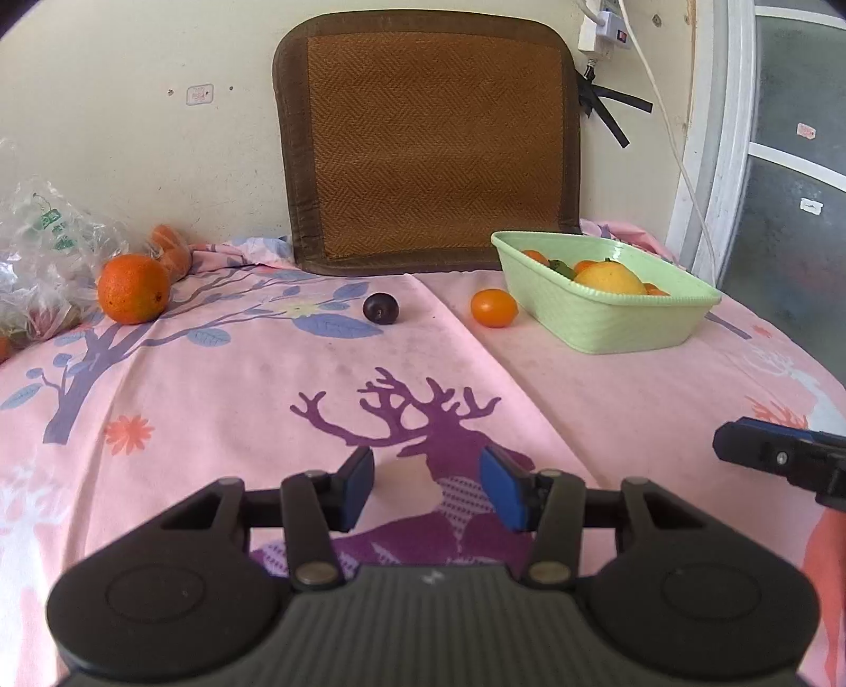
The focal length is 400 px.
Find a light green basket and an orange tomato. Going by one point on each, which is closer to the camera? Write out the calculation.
Light green basket: pixel (591, 321), depth ≈ 25.1 cm
Orange tomato: pixel (492, 306), depth ≈ 28.7 cm
Compare the depths: 25.1 < 28.7
Closer to the camera: light green basket
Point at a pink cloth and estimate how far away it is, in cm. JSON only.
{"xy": [263, 375], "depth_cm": 22.5}
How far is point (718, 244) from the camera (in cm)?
52.2
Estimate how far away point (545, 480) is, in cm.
10.6
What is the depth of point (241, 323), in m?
0.279
